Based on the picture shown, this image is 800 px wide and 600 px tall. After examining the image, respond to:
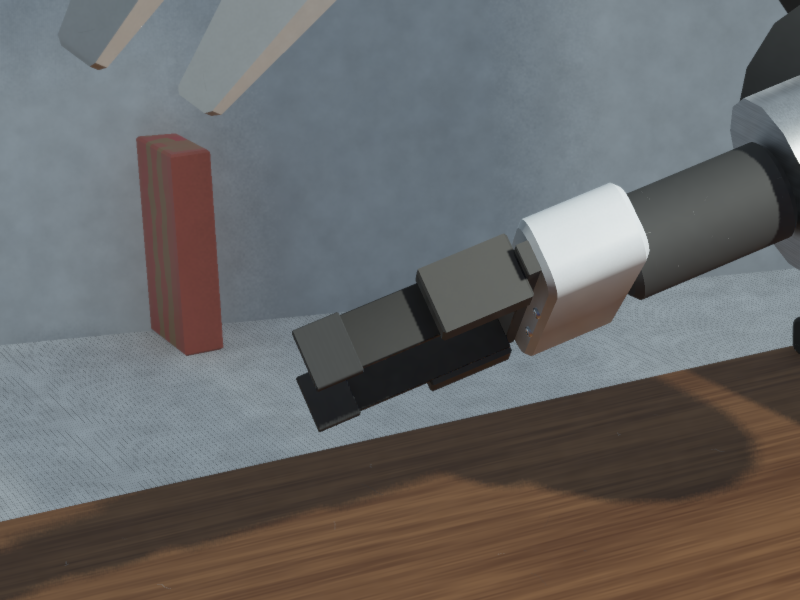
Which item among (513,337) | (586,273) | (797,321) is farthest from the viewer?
(797,321)

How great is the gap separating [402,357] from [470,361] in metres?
0.031

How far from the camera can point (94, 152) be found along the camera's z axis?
325.0 cm

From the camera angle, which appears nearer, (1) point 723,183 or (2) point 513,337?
(1) point 723,183

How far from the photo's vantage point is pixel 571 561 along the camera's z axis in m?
1.013

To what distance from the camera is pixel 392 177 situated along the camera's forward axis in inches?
132.41

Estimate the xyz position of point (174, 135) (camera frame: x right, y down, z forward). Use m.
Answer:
(-0.372, -0.272, 3.252)

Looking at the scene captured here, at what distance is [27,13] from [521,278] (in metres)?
2.497

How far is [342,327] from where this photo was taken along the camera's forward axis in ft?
2.615

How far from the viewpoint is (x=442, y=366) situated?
887 millimetres

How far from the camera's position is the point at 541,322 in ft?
2.757

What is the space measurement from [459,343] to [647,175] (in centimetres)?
260.6

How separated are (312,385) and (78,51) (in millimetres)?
439

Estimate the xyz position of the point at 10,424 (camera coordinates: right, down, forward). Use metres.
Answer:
(-0.585, 0.187, 2.959)

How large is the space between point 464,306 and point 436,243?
2.626 m

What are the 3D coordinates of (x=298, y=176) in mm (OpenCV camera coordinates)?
(-172, -209, 3330)

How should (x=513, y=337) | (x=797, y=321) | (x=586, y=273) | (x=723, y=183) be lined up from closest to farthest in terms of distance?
(x=586, y=273) → (x=723, y=183) → (x=513, y=337) → (x=797, y=321)

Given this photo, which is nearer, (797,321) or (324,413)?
(324,413)

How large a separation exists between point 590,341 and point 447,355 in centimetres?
235.1

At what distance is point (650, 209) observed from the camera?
2.760 feet

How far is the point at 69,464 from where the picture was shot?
2.799m

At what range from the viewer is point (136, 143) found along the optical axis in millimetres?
3259
